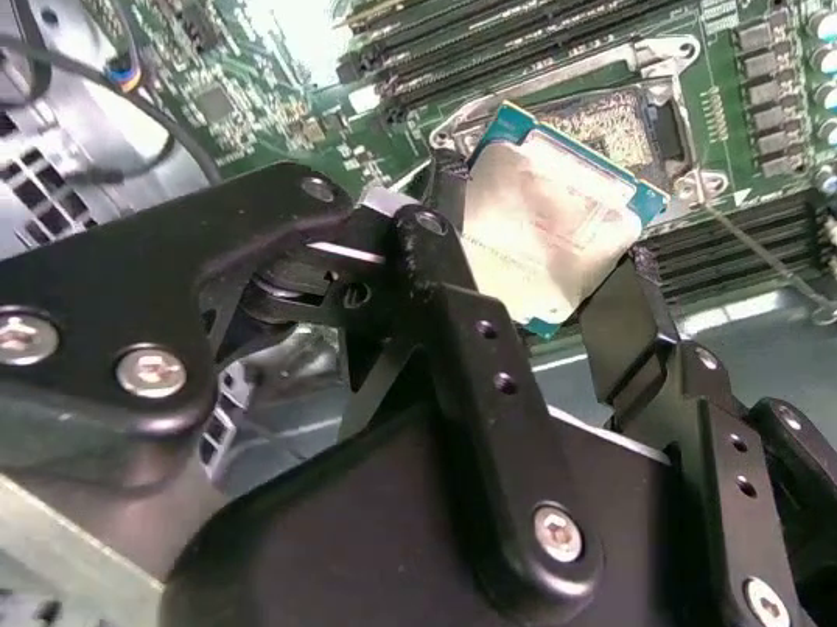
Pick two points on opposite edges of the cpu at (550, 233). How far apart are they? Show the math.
Physical size ≈ 4.1 cm
Endpoints: (465, 182), (610, 269)
Size in pixels = √((610 − 465)² + (269 − 182)²) = 169 px
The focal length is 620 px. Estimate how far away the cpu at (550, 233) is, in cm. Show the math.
Depth = focal length × physical size ÷ size in pixels = 620 × 4.1 ÷ 169 = 15.0 cm
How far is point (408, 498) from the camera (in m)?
0.065
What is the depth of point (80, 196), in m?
0.263
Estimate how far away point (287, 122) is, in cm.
23.6
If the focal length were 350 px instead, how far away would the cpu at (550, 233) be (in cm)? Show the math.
Depth = focal length × physical size ÷ size in pixels = 350 × 4.1 ÷ 169 = 8.5 cm
